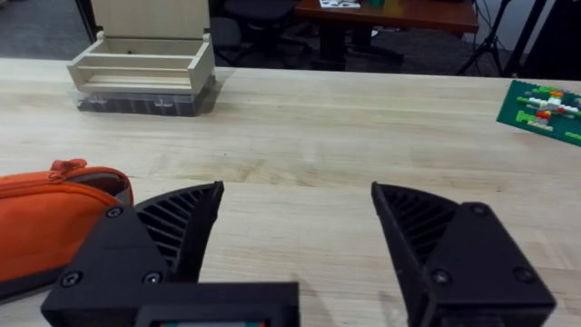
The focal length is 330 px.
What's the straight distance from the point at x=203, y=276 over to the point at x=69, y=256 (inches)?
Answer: 4.6
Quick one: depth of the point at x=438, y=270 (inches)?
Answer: 4.3
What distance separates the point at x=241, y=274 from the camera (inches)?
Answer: 12.3
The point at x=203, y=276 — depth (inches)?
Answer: 12.3
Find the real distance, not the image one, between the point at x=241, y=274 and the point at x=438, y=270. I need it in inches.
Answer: 9.4
